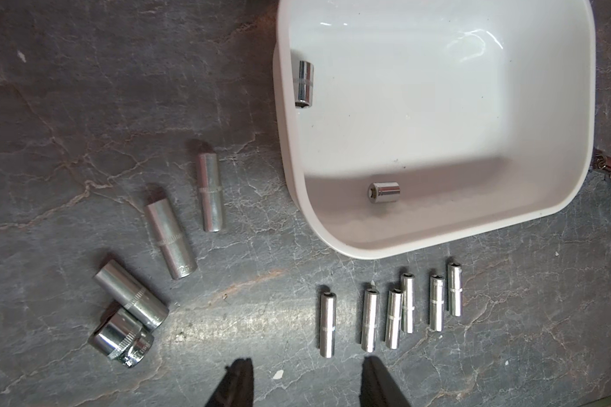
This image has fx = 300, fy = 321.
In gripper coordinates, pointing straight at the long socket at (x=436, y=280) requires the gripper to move down.
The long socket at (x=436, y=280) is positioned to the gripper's right.
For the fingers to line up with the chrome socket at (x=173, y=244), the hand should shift 0.083 m left.
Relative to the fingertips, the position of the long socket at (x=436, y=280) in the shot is higher.
